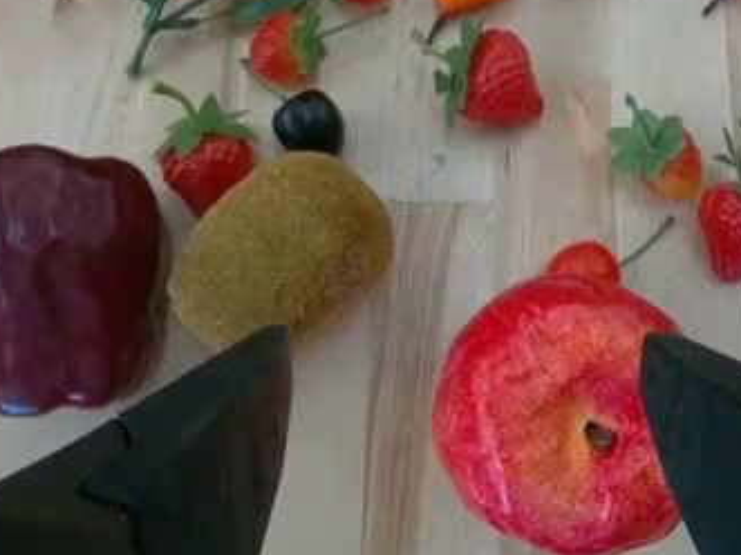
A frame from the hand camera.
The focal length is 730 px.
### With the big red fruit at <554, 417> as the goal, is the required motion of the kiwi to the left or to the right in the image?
right

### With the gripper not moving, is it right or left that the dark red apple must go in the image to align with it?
right

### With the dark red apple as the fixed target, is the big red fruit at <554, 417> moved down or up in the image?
up

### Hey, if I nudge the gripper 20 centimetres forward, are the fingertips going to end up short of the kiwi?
Nope

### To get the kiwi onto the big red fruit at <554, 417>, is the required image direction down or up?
down

